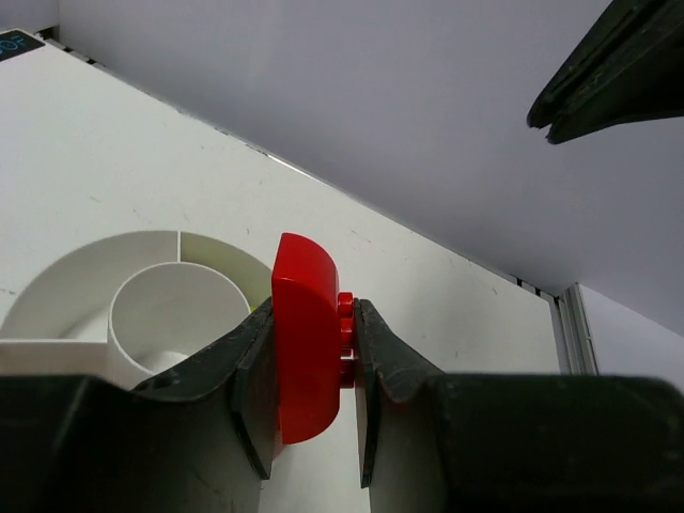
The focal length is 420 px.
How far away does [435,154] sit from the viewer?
49.3 centimetres

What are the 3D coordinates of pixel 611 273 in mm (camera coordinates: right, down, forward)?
(366, 16, 546)

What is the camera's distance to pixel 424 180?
1.698 ft

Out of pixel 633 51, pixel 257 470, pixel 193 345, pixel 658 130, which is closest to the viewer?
pixel 257 470

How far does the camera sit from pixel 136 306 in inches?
7.94

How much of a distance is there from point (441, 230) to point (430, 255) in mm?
81

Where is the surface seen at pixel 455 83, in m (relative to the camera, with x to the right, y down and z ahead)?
(0.128, -0.186, 0.440)

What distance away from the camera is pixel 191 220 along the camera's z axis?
0.38 m

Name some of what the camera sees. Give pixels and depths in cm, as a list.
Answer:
- red lego (305, 342): 12.6 cm

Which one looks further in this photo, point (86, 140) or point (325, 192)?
point (325, 192)

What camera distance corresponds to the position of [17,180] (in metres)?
0.34

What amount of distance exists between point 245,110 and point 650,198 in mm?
485

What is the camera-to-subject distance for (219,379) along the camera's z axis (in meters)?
0.08

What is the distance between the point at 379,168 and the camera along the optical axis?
0.52m

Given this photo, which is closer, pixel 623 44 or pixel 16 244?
pixel 623 44

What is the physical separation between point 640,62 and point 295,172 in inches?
15.68

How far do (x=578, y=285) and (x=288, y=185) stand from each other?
1.366 feet

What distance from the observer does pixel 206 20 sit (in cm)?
46.2
